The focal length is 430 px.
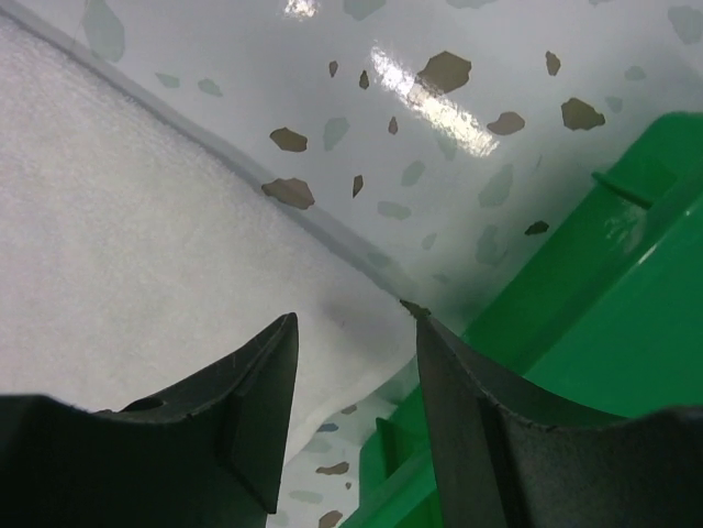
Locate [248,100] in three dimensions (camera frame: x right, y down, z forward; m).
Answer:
(-0.040, -0.062, 0.156)

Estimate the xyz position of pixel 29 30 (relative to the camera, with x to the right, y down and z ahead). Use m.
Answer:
(-0.110, -0.079, 0.142)

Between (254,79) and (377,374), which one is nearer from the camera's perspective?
(254,79)

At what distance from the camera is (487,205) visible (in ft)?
0.593

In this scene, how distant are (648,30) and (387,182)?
0.354 feet

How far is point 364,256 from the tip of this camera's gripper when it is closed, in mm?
46

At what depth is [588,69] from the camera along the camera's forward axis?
15.9 cm

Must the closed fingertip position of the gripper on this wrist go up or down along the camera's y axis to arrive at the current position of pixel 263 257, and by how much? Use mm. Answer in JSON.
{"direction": "up", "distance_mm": 23}

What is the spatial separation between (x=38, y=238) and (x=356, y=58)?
0.476 feet

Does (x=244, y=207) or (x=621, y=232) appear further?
(x=244, y=207)

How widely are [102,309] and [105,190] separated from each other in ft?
0.184

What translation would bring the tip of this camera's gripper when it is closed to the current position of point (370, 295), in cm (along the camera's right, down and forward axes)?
(0.6, -0.7, 4.8)

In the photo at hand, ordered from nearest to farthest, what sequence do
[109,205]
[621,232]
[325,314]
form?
[621,232], [109,205], [325,314]

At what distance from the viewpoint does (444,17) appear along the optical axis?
0.148 m

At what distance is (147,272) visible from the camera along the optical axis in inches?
7.26

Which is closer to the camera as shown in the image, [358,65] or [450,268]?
[358,65]

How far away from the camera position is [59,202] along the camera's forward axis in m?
0.168

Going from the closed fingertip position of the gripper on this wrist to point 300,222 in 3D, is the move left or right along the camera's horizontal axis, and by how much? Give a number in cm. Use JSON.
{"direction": "left", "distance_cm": 2.3}

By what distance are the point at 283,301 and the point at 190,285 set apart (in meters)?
0.041

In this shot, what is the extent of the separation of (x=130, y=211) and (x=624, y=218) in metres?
0.187

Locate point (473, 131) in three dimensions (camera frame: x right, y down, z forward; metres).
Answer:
(0.044, -0.054, 0.166)

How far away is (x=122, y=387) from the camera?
0.212m

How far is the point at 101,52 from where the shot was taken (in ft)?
0.478

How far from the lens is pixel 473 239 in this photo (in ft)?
0.615

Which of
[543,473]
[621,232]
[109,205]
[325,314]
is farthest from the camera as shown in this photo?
[325,314]

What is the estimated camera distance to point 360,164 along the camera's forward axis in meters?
0.170

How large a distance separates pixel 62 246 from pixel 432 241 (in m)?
0.155
